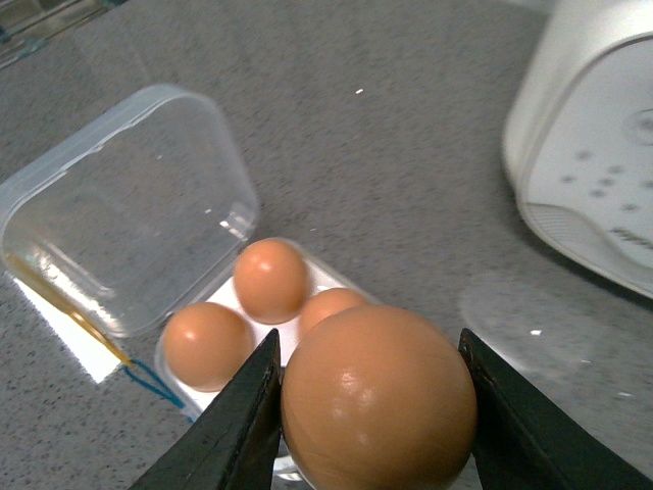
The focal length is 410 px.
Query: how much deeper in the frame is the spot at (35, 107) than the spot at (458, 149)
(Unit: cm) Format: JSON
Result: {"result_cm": 9.9}
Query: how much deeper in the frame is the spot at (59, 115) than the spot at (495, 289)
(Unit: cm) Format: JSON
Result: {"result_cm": 15.3}
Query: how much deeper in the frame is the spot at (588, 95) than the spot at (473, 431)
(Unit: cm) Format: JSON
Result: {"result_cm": 8.5}
